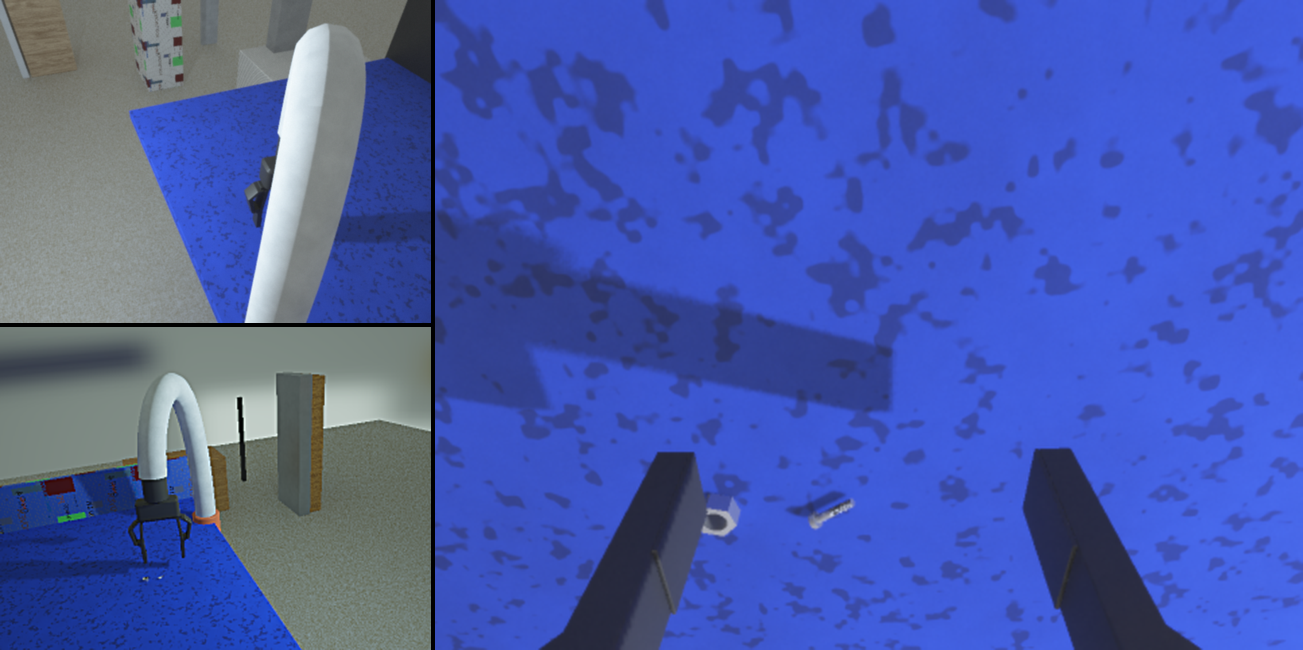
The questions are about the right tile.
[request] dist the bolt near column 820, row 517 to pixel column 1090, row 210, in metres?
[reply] Roughly 0.131 metres.
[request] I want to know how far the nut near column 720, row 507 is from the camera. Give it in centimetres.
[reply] Around 18.2 centimetres.
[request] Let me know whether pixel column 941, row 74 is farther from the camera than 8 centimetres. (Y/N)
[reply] Y
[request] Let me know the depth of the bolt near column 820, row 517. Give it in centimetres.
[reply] Maybe 18.7 centimetres.
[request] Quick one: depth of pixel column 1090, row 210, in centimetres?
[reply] 13.5 centimetres, roughly.
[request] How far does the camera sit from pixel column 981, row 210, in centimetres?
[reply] Pixel column 981, row 210 sits about 13.5 centimetres away.
